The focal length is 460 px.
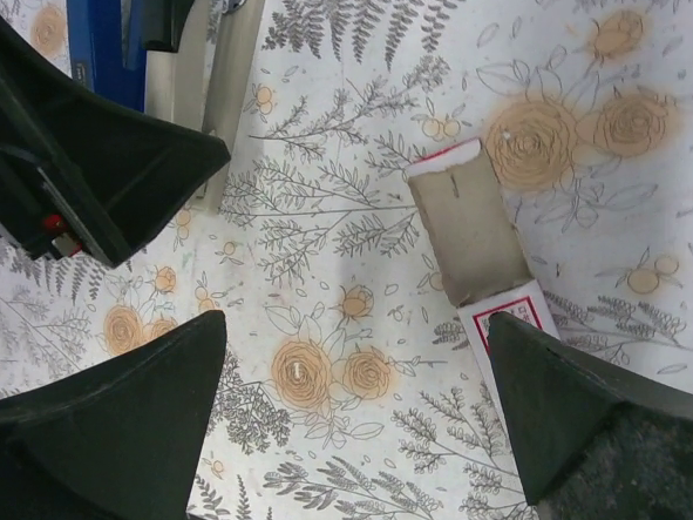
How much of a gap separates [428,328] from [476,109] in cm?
11.0

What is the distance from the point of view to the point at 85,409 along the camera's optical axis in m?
0.075

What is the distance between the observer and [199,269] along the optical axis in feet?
0.970

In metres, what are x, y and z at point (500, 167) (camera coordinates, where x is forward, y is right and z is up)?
(0.217, 0.073, 0.044)

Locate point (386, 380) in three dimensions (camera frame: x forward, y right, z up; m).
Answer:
(0.243, 0.021, -0.064)

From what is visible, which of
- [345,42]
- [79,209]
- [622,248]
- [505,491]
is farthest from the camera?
[345,42]

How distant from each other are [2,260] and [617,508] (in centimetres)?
45.9

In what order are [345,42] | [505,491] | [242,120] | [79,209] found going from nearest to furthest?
[79,209]
[505,491]
[345,42]
[242,120]

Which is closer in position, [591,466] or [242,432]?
[591,466]

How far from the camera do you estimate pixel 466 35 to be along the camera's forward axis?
222 millimetres

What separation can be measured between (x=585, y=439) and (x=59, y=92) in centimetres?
18.9

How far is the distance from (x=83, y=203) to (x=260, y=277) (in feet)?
0.395

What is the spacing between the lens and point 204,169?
22.4 cm

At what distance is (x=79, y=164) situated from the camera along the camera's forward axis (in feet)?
0.581

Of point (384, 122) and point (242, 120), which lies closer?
point (384, 122)

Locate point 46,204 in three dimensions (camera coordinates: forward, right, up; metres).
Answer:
(0.185, -0.120, 0.022)

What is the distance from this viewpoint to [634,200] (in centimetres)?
19.3

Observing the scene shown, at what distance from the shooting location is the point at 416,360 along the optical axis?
23.5 centimetres

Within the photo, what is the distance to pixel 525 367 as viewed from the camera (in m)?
0.115

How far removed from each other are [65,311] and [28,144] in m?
0.240

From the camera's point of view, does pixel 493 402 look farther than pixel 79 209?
Yes

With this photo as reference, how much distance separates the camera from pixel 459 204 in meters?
0.223

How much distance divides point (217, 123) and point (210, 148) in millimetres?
71
